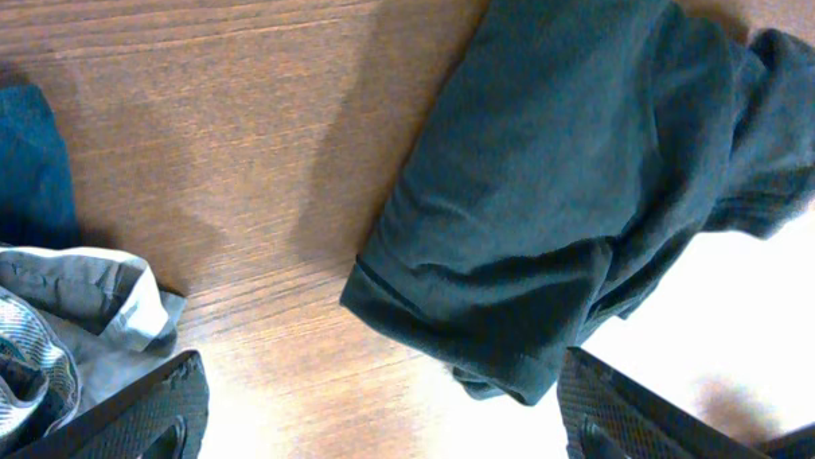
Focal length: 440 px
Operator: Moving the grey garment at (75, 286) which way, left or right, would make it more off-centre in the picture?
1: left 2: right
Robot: 1
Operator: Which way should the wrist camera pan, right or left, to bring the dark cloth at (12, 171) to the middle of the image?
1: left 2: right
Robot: 1
